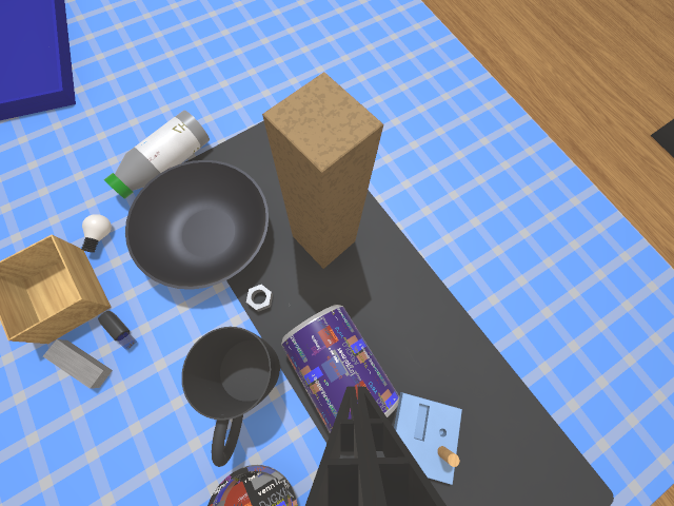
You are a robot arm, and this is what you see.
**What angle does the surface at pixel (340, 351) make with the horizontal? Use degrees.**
About 14°.

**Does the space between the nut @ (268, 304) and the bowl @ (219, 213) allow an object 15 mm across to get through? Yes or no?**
Yes.

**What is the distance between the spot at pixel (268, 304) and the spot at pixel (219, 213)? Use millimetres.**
About 134 mm.

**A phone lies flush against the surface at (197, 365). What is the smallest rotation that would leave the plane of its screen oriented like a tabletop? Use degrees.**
About 88°.

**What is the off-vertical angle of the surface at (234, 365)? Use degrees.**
About 90°.

